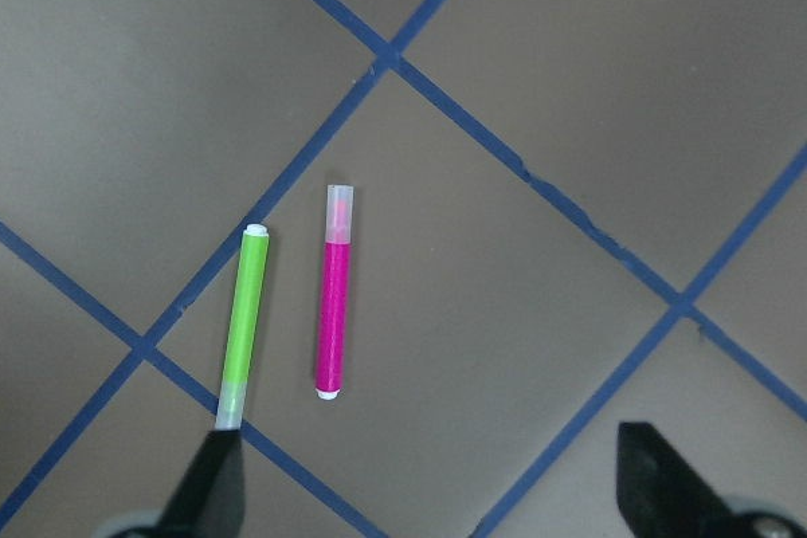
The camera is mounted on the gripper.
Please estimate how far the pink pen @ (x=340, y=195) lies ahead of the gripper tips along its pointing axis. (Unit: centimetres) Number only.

22.4

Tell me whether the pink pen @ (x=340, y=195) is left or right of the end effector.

left

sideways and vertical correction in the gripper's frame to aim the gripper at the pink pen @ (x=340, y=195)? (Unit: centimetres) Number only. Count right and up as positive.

[-3.7, 4.6]

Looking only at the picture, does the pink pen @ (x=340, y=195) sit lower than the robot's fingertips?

no

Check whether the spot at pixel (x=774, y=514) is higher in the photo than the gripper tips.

no

